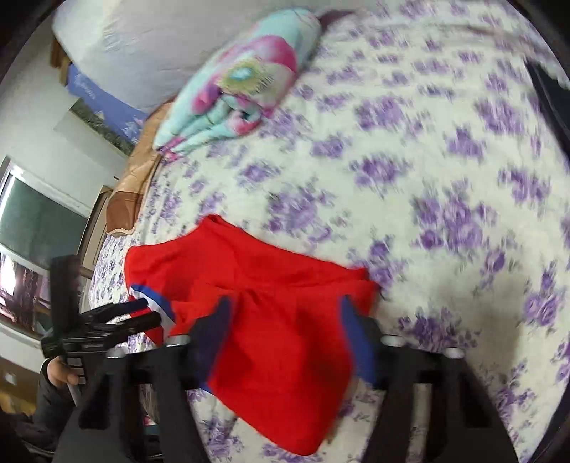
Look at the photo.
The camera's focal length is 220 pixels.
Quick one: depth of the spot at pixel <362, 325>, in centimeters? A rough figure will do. 9 centimeters
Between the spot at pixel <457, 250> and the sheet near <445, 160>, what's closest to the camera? The spot at pixel <457, 250>
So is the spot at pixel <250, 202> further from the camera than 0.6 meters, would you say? No
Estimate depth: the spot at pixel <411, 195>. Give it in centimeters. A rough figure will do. 16 centimeters
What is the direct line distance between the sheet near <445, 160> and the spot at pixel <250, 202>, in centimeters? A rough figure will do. 22 centimeters
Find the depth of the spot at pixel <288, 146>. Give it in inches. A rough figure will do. 10 inches
